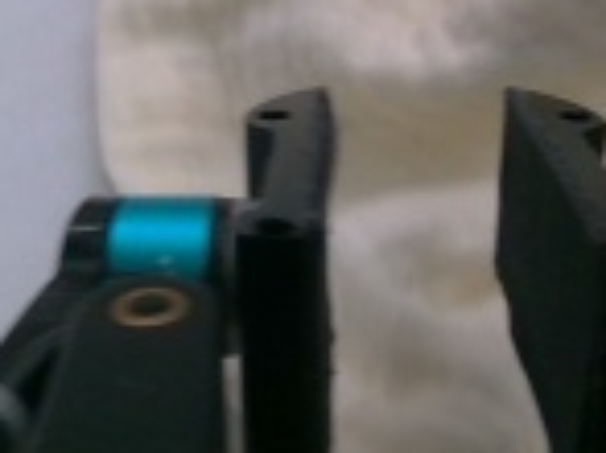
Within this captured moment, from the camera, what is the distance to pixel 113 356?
0.220 feet

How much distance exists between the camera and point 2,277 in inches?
6.14

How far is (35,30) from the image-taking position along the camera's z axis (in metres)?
0.18

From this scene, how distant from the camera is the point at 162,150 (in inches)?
6.56

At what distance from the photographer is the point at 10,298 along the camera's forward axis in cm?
15.5

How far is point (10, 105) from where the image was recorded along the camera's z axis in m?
0.17

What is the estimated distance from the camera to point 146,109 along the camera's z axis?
6.71 inches

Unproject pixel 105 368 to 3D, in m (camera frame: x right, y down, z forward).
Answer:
(-0.014, 0.010, 0.066)

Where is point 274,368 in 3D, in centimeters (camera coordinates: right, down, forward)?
(-0.2, 1.2, 7.8)

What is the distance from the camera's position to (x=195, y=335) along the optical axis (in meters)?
0.07

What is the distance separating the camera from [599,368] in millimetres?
78

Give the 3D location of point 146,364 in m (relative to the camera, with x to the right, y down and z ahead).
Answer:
(-0.011, 0.010, 0.067)
